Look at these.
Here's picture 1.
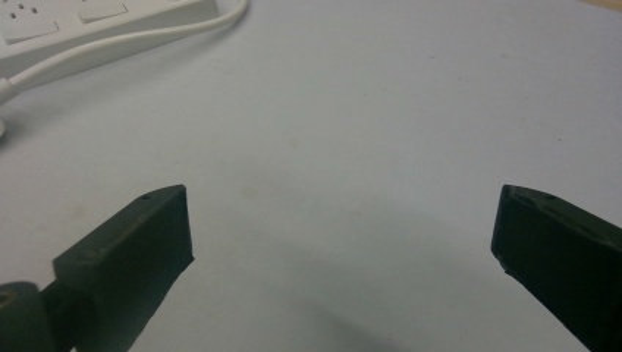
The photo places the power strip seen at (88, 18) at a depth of 22 cm.
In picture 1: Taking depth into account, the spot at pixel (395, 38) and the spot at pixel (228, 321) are 23 cm apart.
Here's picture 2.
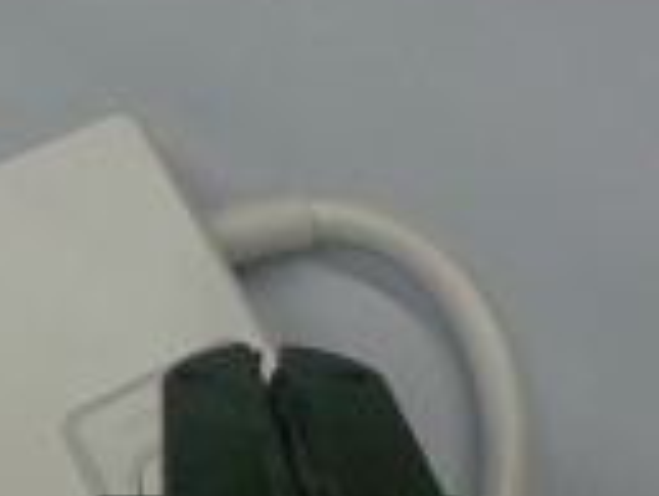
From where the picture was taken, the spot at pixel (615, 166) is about 21 cm away.
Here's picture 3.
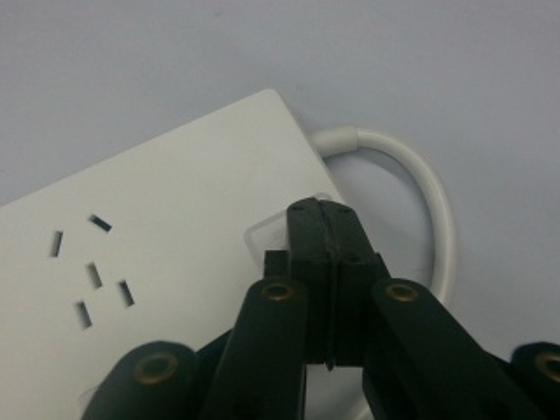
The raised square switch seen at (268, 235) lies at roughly 11 cm from the camera.
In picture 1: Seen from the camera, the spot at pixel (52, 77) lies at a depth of 21 cm.
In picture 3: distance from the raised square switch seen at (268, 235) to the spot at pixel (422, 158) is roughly 7 cm
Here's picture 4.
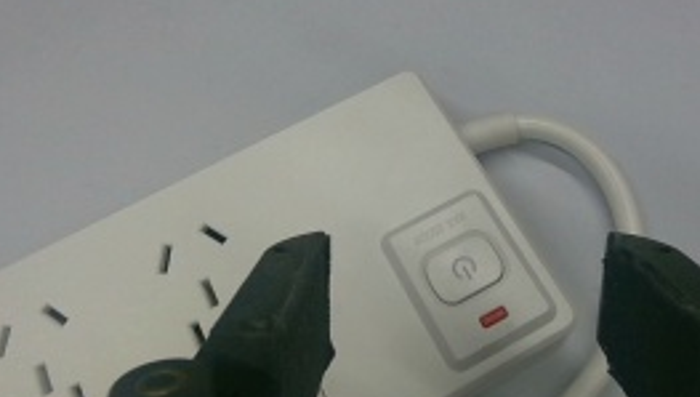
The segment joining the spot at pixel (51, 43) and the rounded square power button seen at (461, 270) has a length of 18 cm.
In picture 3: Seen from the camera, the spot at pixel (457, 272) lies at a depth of 13 cm.
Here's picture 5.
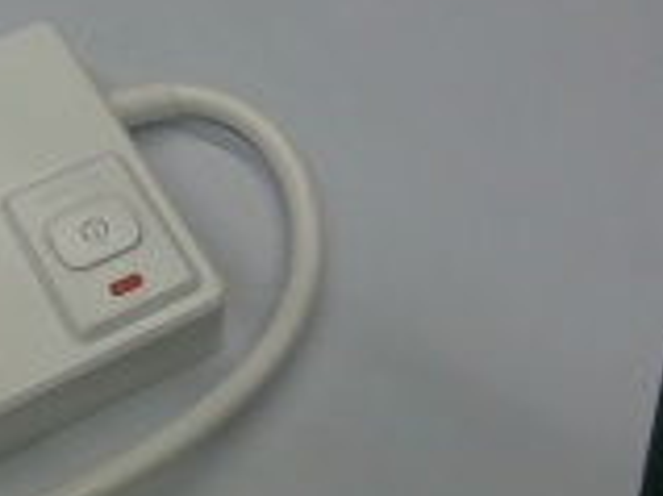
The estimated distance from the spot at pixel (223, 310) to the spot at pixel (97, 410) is 3 cm.
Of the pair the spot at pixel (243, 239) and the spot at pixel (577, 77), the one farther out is the spot at pixel (577, 77).
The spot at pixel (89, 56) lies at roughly 24 cm from the camera.
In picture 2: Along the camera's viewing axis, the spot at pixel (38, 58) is 21 cm out.
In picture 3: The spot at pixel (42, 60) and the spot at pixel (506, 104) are 20 cm apart.
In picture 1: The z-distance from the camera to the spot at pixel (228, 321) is 14 cm.
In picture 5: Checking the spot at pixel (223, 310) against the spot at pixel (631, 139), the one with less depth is the spot at pixel (223, 310).
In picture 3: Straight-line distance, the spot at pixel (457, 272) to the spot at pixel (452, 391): 9 cm.
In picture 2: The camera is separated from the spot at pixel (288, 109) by 21 cm.
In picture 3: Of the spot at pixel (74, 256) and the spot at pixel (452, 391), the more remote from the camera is the spot at pixel (74, 256).
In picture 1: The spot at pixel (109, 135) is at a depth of 19 cm.
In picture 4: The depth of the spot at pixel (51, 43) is 23 cm.
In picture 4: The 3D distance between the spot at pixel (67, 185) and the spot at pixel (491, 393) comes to 15 cm.
